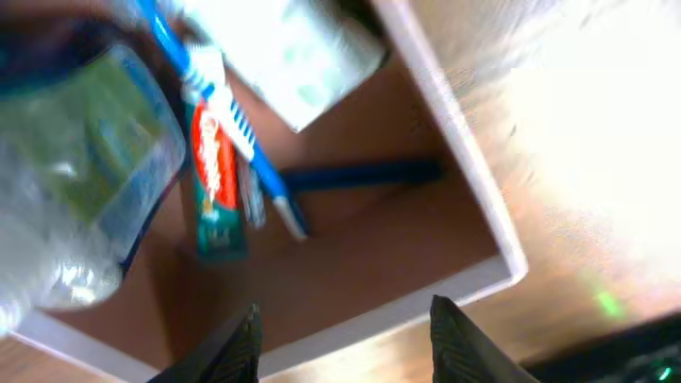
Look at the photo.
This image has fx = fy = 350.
[INFO] farther object (the packet at pixel (287, 53) | the box wall at pixel (467, 160)): the packet
[INFO] 3D dist the packet at pixel (287, 53) to the box wall at pixel (467, 160): 8.6cm
[INFO] range pixel (158, 177) to the bottle at pixel (73, 182): 4.3cm
[INFO] measured depth of pixel (570, 332): 33.4cm
